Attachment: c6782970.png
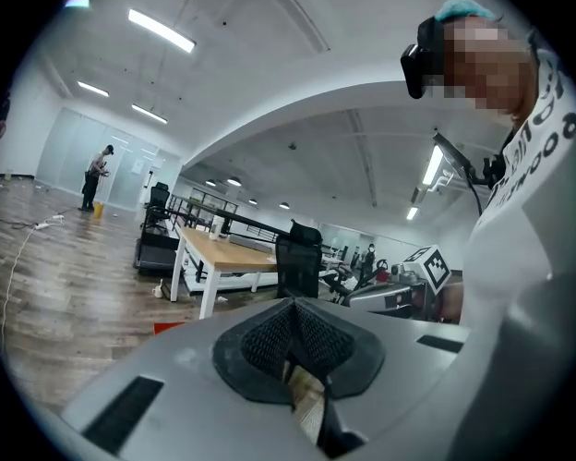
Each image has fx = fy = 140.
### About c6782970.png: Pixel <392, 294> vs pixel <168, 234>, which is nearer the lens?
pixel <392, 294>

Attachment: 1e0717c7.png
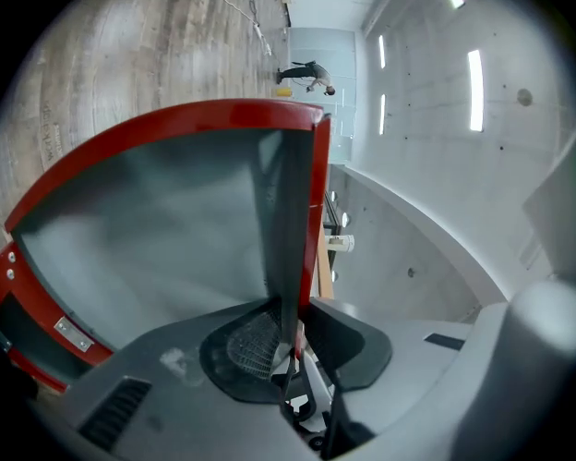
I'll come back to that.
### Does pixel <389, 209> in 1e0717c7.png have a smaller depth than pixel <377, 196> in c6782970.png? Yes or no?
yes

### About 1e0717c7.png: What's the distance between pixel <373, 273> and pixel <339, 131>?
around 5.06 meters

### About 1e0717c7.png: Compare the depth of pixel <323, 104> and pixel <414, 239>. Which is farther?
pixel <323, 104>

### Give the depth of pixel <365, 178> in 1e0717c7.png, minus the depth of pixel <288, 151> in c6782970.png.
-0.80 meters

